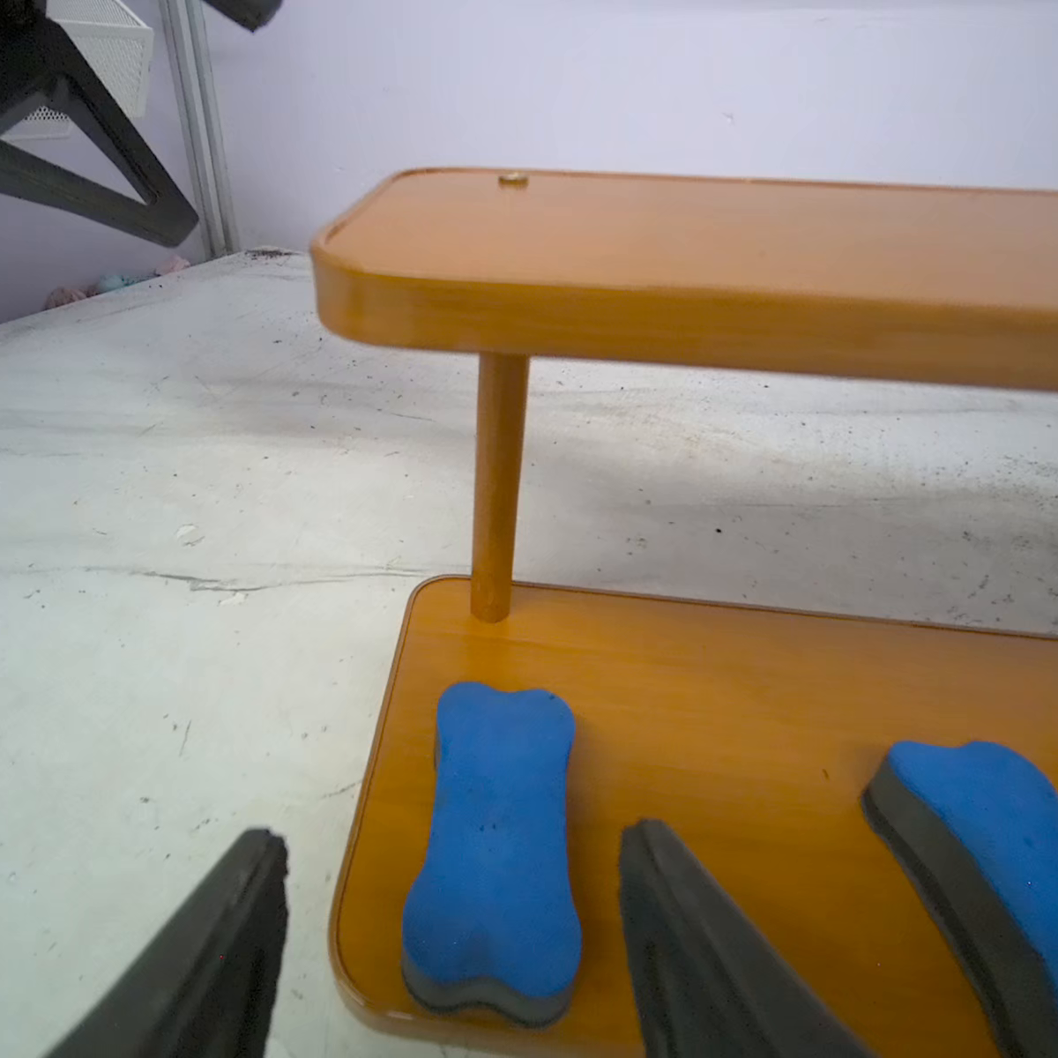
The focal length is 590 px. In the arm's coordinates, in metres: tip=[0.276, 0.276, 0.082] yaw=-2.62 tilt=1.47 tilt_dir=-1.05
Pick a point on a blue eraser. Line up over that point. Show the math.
Blue eraser: at (491, 935)
Where the gripper would land: (450, 991)
Offset right in the picture ≈ 0.008 m
Offset up in the picture ≈ 0.008 m
Picture right, in the arm's axes = (cos(yaw), sin(yaw)) = (cos(-2.62), sin(-2.62)) = (-0.867, -0.498)
Picture up, in the arm's axes = (-sin(yaw), cos(yaw)) = (0.498, -0.867)
Move = offset right × picture right + offset up × picture up = 0.008 × (-0.867, -0.498) + 0.008 × (0.498, -0.867) = (-0.003, -0.011) m
Target = tip + move = (0.276, 0.276) + (-0.003, -0.011) = (0.273, 0.265) m
Distance to move = √((-0.003)² + (-0.011)²) = 0.011 m
Lined up already (within 0.02 m)? 0.011 < 0.02, so yes
